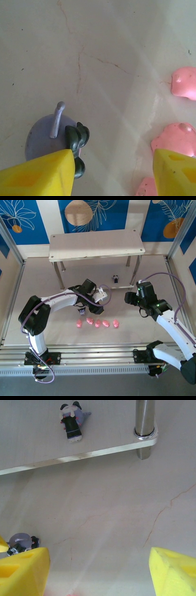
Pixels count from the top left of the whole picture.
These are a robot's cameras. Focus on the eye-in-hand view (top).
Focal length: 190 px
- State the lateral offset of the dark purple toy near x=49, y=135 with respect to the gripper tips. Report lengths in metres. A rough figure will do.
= left by 0.03
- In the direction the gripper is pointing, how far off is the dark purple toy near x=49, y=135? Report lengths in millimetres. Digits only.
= 10
